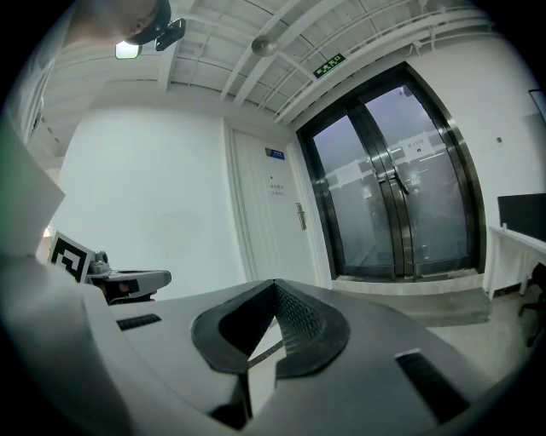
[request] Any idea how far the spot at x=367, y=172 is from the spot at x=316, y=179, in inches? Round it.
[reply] approx 27 inches
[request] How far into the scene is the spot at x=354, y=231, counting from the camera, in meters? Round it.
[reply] Looks like 1.49 meters.
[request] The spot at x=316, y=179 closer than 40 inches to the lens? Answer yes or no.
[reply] No.
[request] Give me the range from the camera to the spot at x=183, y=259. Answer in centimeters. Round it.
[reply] Depth: 70 centimeters.
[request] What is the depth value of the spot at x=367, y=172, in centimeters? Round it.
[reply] 127 centimeters, roughly.
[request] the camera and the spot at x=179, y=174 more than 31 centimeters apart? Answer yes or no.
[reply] Yes.
